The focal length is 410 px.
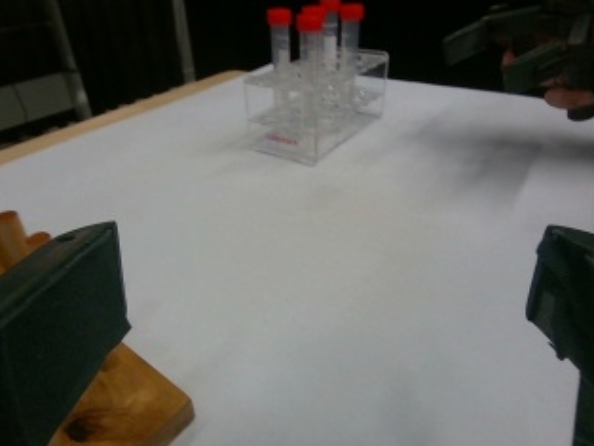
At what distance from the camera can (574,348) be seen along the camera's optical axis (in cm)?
7.9

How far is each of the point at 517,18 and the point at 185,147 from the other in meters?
0.333

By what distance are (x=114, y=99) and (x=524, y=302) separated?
2.517 metres

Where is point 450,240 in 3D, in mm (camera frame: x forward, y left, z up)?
(291, -107, -12)

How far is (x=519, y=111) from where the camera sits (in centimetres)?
50.0

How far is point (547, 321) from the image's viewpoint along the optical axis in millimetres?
86

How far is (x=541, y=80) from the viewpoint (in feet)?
1.000

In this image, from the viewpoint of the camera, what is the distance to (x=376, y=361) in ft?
0.678

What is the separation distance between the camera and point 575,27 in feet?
1.012

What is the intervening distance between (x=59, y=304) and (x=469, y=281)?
237 millimetres

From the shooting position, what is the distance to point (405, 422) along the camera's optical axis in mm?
180

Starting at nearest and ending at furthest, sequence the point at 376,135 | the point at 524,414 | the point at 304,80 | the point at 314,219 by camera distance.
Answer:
the point at 524,414 < the point at 314,219 < the point at 304,80 < the point at 376,135

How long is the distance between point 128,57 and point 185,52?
0.432 m

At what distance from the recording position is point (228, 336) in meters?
0.223

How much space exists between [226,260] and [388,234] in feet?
0.379

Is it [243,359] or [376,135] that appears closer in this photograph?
[243,359]

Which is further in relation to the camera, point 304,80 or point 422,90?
point 422,90

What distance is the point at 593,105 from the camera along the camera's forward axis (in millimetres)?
384

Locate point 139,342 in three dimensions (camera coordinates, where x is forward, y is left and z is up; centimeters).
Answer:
(21.9, 8.5, -6.4)

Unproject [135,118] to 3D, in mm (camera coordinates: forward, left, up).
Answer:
(515, 204, 132)

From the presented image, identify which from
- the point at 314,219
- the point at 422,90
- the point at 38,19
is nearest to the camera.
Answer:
the point at 314,219

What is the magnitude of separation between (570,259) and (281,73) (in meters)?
0.366

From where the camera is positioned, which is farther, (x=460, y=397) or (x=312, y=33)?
(x=312, y=33)
